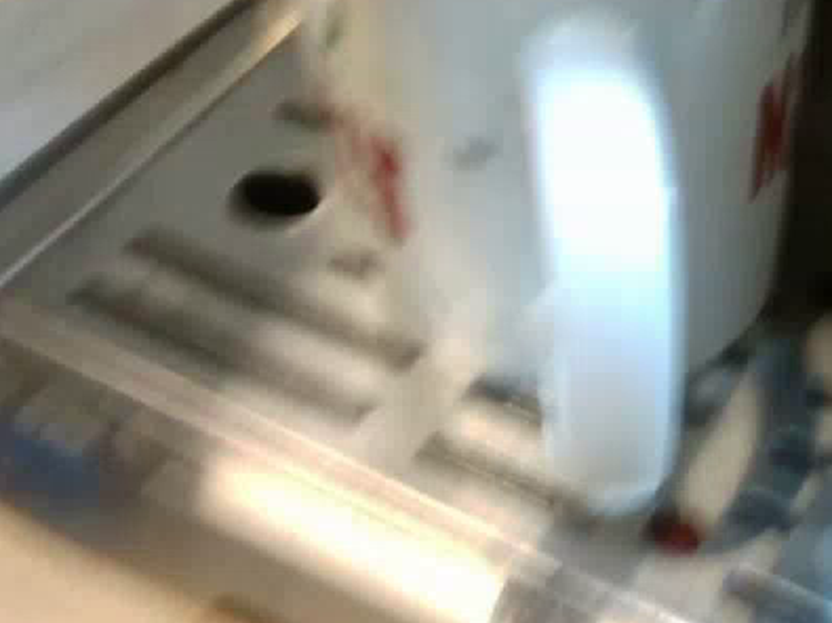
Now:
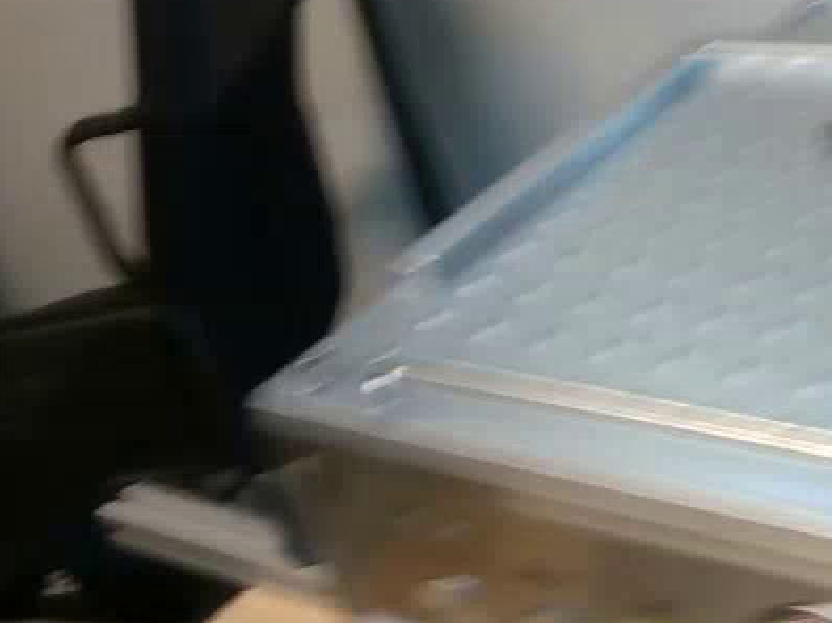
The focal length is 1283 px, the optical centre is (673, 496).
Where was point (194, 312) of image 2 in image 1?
out of view
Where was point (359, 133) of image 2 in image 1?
out of view
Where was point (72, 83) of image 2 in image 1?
out of view
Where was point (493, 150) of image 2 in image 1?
out of view
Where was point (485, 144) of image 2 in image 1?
out of view
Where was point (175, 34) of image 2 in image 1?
out of view
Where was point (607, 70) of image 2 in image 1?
out of view
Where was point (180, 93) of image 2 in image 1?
out of view
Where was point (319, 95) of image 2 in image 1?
out of view
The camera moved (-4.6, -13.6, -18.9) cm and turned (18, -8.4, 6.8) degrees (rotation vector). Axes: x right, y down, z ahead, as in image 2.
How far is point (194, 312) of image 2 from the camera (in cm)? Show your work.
Same point in image 1: out of view, so can't triangulate
Depth by eye ≈ 108.9 cm
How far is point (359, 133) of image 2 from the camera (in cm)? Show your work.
Same point in image 1: out of view, so can't triangulate
Depth by eye ≈ 128.5 cm
